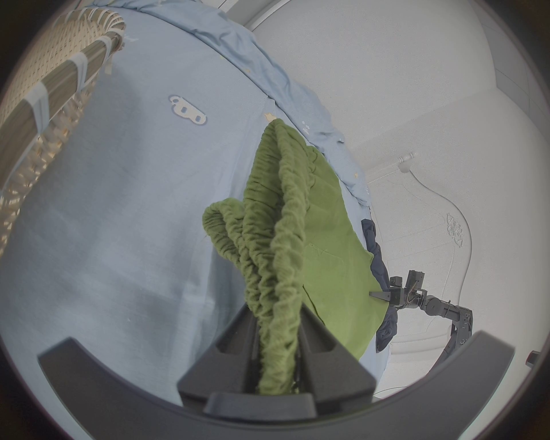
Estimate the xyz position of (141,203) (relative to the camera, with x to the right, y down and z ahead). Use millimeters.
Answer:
(-90, -12, 79)

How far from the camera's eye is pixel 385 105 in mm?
1009

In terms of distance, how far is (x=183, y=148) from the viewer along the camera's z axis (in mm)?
115

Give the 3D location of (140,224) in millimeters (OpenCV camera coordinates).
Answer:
(-87, 3, 76)

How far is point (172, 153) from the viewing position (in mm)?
106

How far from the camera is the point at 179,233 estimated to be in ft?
0.310

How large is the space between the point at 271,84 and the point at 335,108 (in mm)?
1236

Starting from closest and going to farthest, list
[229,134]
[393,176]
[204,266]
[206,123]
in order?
[204,266], [206,123], [229,134], [393,176]

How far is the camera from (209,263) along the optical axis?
0.341 feet

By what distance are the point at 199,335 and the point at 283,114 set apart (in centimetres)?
45.9

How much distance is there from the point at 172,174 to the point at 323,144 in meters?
0.489

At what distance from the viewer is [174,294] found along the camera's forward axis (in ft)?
0.257

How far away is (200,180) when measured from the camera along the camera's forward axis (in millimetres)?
121

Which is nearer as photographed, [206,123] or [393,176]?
[206,123]

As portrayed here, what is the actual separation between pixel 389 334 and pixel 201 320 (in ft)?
2.111

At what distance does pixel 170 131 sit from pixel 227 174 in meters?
0.071

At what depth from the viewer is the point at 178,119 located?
117 mm

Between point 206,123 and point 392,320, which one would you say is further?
point 392,320

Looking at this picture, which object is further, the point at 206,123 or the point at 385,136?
the point at 385,136

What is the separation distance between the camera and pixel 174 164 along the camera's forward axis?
4.14 inches

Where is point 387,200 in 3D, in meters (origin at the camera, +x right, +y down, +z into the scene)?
(0.877, -0.155, 0.977)

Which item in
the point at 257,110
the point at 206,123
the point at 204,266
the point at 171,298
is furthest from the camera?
the point at 257,110

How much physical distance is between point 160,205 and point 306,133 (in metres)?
0.443
